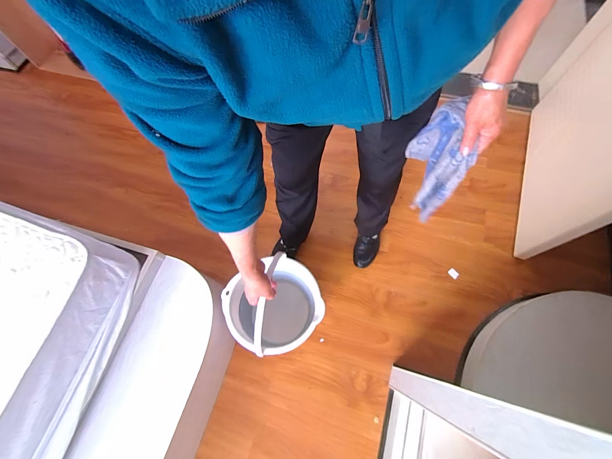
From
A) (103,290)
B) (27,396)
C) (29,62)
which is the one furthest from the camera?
(29,62)

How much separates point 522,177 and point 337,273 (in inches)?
35.87

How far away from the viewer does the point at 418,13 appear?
0.183m

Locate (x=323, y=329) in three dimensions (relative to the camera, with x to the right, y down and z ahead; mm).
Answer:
(64, 362, 990)

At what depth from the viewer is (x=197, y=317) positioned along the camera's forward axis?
2.621 feet

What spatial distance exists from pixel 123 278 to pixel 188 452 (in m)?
0.575

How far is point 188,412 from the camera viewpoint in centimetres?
71.7

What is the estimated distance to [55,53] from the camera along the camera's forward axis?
1.740 meters

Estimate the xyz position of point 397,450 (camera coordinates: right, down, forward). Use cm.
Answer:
(25.4, 61.1, 75.9)

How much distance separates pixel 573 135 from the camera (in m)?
0.962

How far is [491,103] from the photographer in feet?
1.354

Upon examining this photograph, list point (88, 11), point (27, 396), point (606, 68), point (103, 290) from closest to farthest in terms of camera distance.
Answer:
point (88, 11), point (27, 396), point (103, 290), point (606, 68)

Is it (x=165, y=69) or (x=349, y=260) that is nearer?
(x=165, y=69)

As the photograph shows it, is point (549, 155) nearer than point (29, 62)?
Yes

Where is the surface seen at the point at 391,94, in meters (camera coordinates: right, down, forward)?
(0.072, -0.114, 0.232)

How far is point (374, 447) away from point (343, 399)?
0.506 ft

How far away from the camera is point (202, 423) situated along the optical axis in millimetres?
892

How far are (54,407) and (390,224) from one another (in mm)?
1131

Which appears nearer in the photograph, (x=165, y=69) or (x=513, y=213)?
(x=165, y=69)

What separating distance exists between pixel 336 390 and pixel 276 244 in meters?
0.562

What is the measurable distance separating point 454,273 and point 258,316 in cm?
79.9

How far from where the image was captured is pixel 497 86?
0.399m

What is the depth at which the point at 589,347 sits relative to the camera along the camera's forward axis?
2.873 ft
